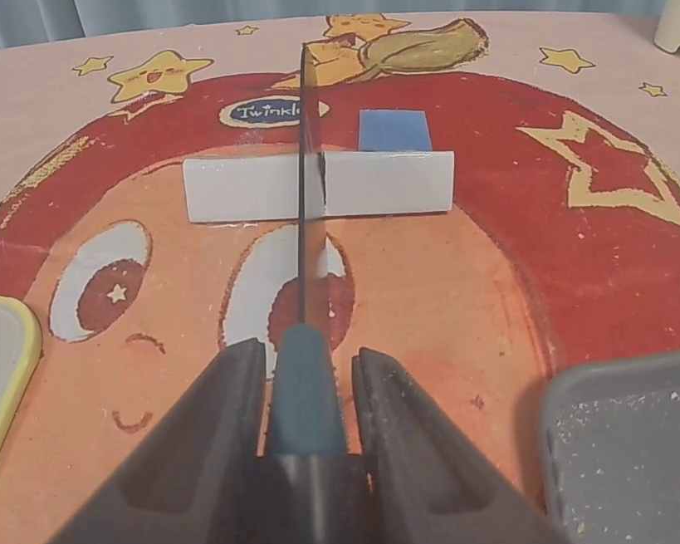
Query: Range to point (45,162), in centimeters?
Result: Roughly 22.1 centimeters
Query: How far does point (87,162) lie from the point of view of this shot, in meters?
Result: Roughly 0.219 meters
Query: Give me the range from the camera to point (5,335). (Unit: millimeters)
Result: Roughly 148 millimeters
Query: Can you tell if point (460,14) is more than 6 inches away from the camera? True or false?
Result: True
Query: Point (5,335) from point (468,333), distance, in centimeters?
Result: Roughly 17.5 centimeters
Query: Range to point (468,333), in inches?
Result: Roughly 6.1 inches
